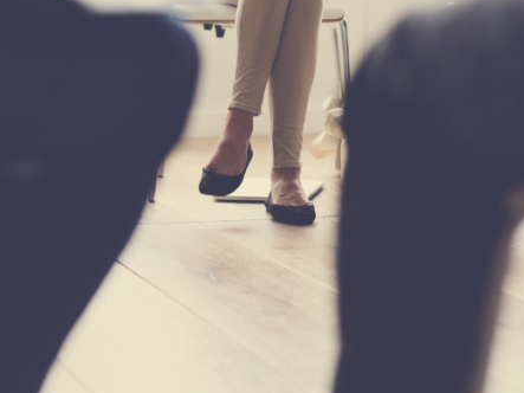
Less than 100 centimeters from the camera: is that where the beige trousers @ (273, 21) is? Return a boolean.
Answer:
False
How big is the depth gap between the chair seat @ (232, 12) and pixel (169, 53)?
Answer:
The difference in camera distance, the chair seat @ (232, 12) minus pixel (169, 53), is 163.5 centimeters.
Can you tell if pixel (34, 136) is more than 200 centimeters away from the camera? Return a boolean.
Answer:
False
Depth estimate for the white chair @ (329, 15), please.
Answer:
From the lens, the white chair @ (329, 15) is about 286.1 centimeters away.
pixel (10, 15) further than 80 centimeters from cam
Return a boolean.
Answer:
True
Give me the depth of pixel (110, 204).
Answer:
The z-distance from the camera to pixel (110, 204) is 116.5 centimeters.
